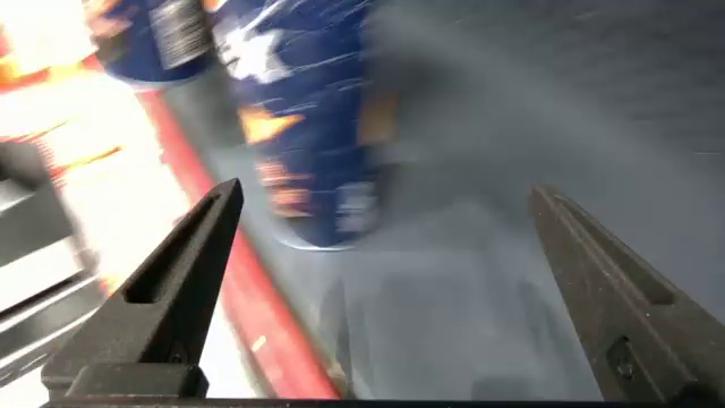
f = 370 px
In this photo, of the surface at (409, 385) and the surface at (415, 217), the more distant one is the surface at (415, 217).
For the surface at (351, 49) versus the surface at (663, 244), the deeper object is the surface at (663, 244).
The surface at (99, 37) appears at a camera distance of 197 mm.
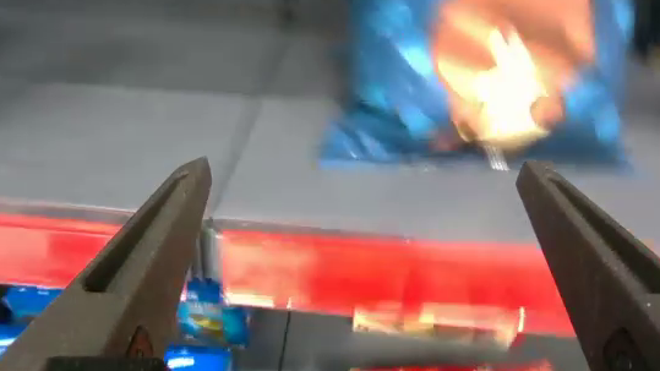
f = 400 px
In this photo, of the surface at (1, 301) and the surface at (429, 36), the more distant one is the surface at (1, 301).
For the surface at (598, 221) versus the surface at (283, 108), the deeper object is the surface at (283, 108).
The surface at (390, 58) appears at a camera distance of 230 mm.
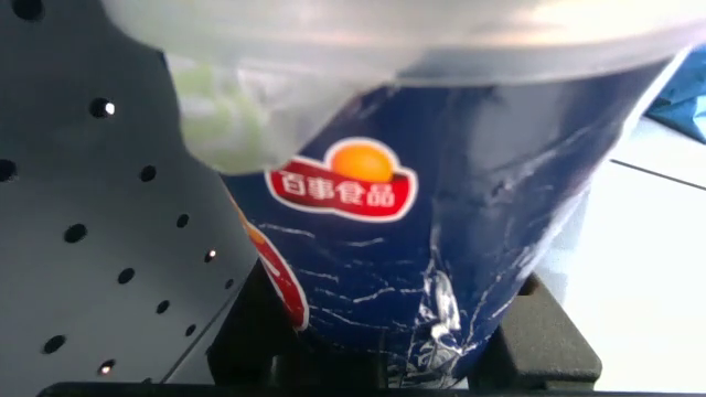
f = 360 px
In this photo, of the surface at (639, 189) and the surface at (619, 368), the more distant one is the surface at (639, 189).
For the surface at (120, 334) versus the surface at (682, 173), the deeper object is the surface at (682, 173).
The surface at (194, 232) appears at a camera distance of 137 mm.
